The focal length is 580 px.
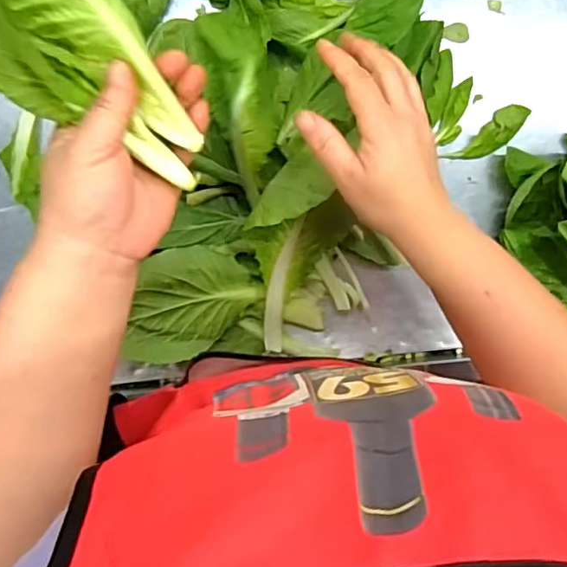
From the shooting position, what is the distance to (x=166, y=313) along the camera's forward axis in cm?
48.2

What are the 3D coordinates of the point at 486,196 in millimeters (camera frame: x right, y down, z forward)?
(196, -83, 527)

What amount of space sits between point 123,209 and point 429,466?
214 mm

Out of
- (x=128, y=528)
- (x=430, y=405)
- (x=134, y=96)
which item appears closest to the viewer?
(x=128, y=528)

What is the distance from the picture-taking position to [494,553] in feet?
0.693

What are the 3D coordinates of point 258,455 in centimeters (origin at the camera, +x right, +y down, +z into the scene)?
(-0.8, 6.7, 25.7)

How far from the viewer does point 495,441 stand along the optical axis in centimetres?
24.9

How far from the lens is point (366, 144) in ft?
1.211

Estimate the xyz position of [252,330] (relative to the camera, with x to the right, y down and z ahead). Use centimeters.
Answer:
(-2.3, 3.5, 52.3)

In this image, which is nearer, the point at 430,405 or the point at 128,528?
the point at 128,528

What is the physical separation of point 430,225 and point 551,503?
186 millimetres

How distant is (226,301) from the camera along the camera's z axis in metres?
0.497

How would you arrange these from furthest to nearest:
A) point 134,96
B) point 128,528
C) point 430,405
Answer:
point 134,96 → point 430,405 → point 128,528

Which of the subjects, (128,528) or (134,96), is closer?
(128,528)

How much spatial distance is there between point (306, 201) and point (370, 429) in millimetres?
208

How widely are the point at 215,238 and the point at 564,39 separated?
39.4 cm

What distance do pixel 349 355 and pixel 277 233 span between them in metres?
0.140

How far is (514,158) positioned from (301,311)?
0.238 meters

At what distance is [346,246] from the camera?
1.693 ft

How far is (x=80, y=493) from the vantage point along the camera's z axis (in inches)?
10.42

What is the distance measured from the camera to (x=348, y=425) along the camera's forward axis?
267 millimetres

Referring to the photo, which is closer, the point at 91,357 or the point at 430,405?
the point at 430,405

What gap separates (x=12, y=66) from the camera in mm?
309
